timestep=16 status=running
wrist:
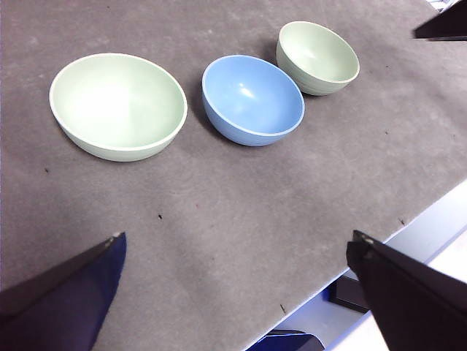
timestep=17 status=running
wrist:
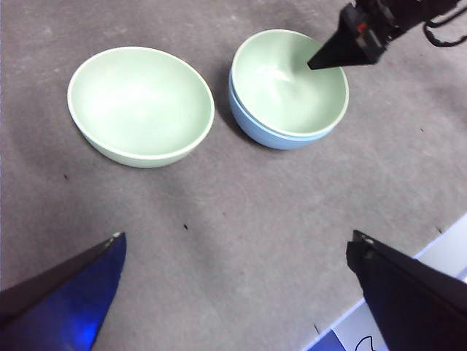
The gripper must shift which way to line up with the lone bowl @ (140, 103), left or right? left
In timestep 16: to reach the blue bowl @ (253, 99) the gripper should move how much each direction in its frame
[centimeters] right 2.0, up 0.7, forward 37.0
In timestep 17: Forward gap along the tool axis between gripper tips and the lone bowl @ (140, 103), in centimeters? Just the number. 26.6
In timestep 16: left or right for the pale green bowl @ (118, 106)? left
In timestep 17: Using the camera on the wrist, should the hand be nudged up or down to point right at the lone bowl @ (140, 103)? up
